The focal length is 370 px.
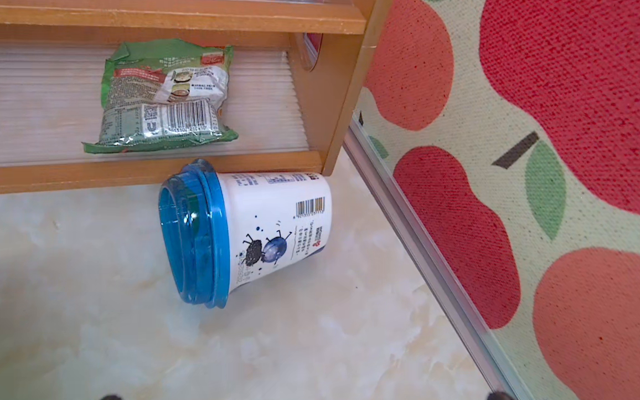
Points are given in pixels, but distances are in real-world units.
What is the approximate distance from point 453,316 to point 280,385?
15.7 cm

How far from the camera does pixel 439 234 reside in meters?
0.41

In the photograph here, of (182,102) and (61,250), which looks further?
(182,102)

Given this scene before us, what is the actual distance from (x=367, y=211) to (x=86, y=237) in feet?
0.81

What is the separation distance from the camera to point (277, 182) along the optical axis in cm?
26.7

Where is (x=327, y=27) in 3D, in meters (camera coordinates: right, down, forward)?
(0.004, -0.103, 0.241)

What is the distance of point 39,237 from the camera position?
279 mm

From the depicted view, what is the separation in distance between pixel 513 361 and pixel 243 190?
0.32 metres

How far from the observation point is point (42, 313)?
0.827ft

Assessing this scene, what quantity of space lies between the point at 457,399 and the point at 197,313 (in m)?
0.21

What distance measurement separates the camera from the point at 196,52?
14.90 inches

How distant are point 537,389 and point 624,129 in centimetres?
23.5

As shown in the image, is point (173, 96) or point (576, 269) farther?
point (173, 96)

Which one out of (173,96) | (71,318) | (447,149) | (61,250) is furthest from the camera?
(447,149)

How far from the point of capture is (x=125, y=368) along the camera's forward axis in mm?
246

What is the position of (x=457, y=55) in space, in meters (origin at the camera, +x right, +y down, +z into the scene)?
(0.126, -0.124, 0.353)

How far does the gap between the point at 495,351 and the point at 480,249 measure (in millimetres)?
94

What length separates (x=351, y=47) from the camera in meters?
0.27

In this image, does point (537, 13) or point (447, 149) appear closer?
point (537, 13)

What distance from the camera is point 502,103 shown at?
32.7 centimetres

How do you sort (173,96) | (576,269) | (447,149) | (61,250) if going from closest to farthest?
(61,250)
(576,269)
(173,96)
(447,149)

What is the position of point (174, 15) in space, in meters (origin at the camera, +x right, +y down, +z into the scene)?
(-0.086, -0.101, 0.214)

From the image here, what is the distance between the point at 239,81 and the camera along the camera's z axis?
393 millimetres
